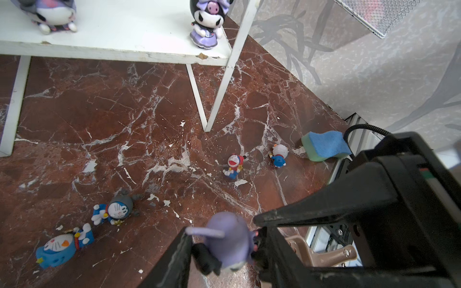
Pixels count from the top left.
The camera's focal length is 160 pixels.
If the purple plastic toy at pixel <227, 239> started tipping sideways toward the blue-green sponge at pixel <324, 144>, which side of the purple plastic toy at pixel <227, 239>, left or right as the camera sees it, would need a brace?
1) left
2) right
2) right
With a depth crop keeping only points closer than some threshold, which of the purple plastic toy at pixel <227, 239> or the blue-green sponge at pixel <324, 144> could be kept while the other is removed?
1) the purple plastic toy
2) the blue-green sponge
1) the purple plastic toy
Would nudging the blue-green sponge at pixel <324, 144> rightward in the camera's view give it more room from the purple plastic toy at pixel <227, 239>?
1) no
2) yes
2) yes
